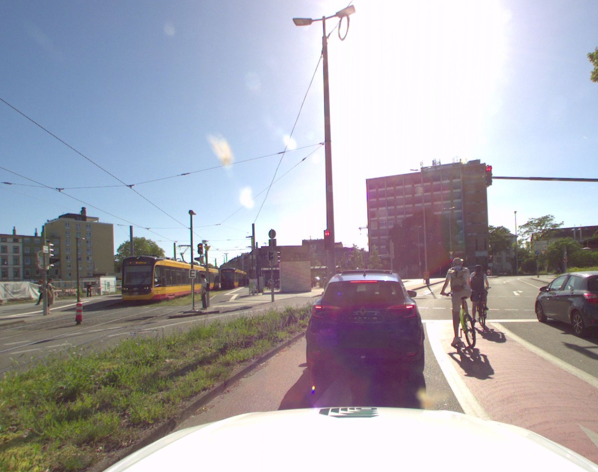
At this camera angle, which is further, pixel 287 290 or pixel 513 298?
pixel 287 290

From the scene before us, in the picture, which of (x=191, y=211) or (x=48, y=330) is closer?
(x=48, y=330)

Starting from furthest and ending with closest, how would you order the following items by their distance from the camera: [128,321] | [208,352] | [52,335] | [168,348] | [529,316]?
[128,321]
[52,335]
[529,316]
[168,348]
[208,352]

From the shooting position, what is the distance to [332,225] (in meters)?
14.6

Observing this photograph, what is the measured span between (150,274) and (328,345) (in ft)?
84.2

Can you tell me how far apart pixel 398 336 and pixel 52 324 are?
15248mm

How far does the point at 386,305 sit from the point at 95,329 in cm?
1152

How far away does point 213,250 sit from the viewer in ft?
67.3

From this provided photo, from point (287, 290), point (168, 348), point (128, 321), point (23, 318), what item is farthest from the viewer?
point (287, 290)

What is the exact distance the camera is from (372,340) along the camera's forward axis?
4.81 m

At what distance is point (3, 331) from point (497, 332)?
1664 cm

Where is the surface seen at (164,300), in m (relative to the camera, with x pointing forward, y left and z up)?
(27.08, 9.68, -4.76)

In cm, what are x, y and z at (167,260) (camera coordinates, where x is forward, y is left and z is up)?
(2925, 1007, -202)

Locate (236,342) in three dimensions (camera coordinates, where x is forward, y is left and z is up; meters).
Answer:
(6.74, 1.14, -1.99)

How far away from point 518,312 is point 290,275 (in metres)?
22.6

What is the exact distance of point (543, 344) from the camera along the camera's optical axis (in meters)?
6.59

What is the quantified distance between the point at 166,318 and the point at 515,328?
42.5 ft

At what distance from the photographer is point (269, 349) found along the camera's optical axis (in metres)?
6.57

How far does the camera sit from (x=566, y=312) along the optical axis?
312 inches

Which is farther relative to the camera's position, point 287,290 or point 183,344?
point 287,290

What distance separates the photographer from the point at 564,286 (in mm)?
8207

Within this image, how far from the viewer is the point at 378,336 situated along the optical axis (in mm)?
4923

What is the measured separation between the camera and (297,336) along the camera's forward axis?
8221mm
